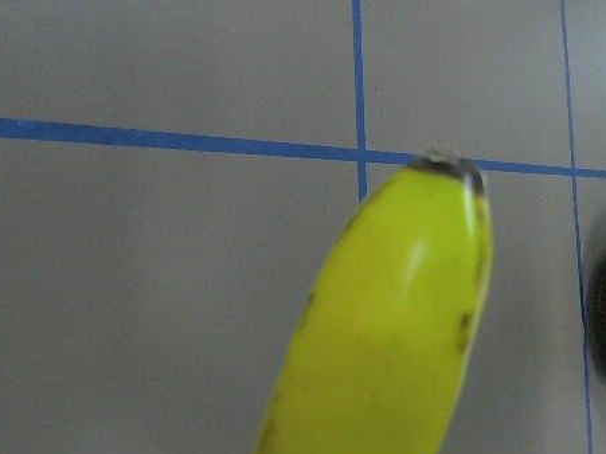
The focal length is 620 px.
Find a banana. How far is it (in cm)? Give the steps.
Pixel: (367, 390)
Opposite edges: (306, 309), (466, 365)
Size in the image = √((466 − 306)² + (365 − 309)²) = 170 px
Physical size ≈ 3.8 cm
Distance from the camera = focal length × physical size ÷ size in the image = 620 × 3.8 ÷ 170 = 13.9 cm
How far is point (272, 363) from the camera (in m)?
0.421
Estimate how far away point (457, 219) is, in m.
0.138
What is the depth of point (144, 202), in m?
0.364
